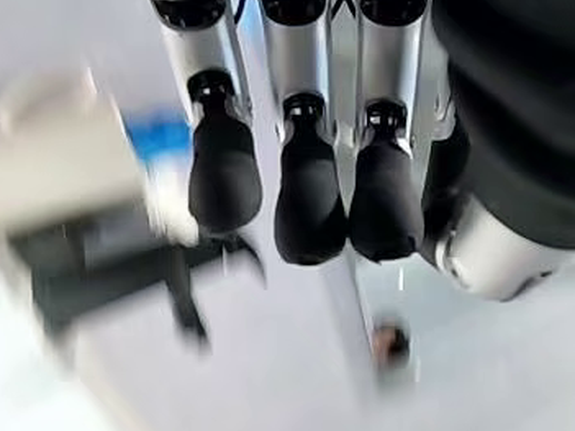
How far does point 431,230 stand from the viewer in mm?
147

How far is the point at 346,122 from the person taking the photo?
158 millimetres

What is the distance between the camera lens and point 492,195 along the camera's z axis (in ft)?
0.30

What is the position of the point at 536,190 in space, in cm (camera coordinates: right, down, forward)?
(3.8, -0.4, 7.5)

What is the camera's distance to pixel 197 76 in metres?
0.14

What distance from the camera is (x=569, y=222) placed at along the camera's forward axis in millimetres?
81

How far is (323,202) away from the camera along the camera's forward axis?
133mm

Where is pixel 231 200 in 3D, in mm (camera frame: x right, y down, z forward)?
(-14, -4, 131)

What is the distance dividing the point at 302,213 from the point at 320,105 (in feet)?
0.11

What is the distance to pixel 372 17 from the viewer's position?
0.404 feet

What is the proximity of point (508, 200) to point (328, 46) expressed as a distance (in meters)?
0.07

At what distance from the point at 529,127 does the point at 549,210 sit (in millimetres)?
21

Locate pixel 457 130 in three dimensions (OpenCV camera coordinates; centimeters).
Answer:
(4.5, -2.2, 12.9)

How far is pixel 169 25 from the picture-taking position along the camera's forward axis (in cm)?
13.1

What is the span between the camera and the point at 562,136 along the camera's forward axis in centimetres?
6.2
